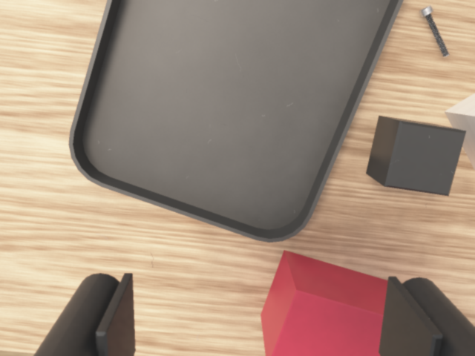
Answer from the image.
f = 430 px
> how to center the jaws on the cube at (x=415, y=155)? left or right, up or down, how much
97 millimeters right, 12 millimeters up
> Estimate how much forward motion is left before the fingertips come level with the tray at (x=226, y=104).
175 millimeters
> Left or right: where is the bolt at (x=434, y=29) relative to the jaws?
Right
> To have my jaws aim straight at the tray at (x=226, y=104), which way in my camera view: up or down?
Up
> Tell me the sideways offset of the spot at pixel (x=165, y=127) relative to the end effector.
46 millimeters left
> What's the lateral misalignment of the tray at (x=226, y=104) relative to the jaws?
8 millimeters left
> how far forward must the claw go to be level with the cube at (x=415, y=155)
137 millimeters
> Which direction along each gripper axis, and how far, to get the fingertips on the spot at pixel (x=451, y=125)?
136 millimeters right, 23 millimeters up, 175 millimeters forward
